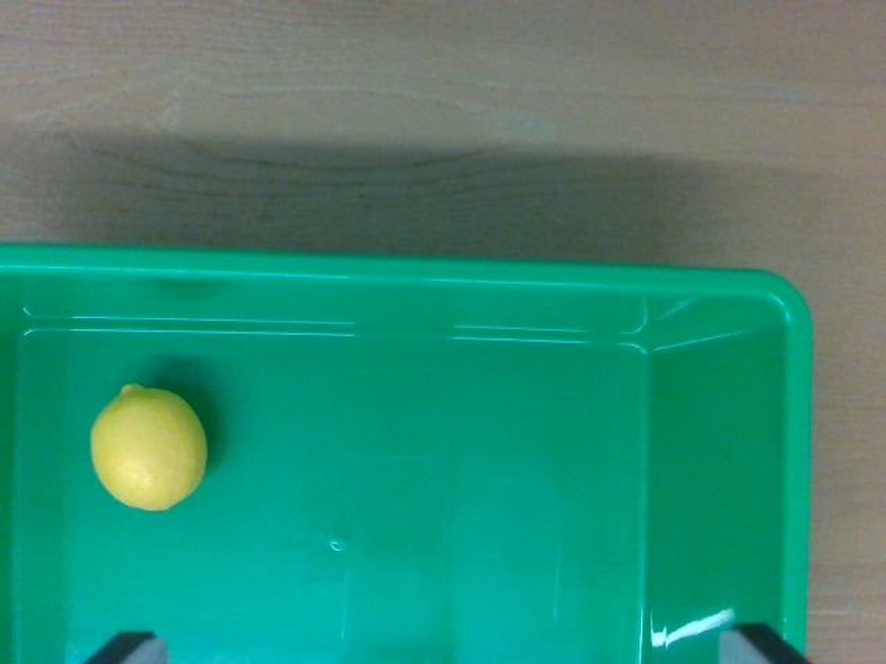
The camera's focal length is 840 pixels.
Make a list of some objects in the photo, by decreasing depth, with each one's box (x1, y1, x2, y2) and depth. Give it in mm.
1. green plastic tray: [0, 246, 811, 664], 468 mm
2. yellow lemon: [91, 385, 208, 510], 408 mm

